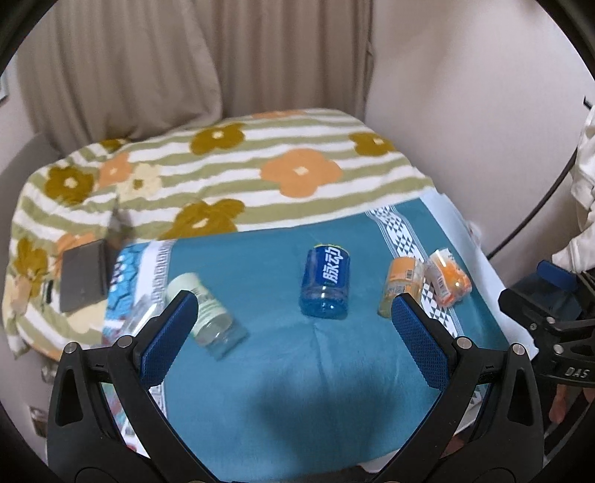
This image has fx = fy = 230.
Relative to the camera, the blue cup at <326, 283> sits at a depth of 28 cm.
Of the bench at <334, 389> and point <231, 115>, the one sitting further away is point <231, 115>.
The z-distance from the camera to point <297, 58> is 106 cm.
The depth of point <296, 126> is 103 cm.
The camera sees point <378, 360> at a depth of 26 cm.
As far as I can tell, point <222, 337> is 27 cm from the camera.
Straight-line distance, the blue cup at <326, 283> to the bench at <334, 389>: 15 cm.
In camera coordinates, point <362, 84> has a depth of 116 cm.
